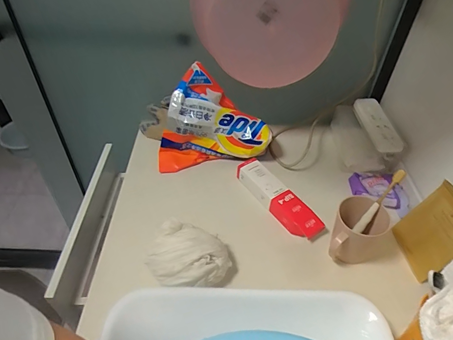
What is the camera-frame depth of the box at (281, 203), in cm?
68.9
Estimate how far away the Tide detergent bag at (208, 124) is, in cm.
76.4
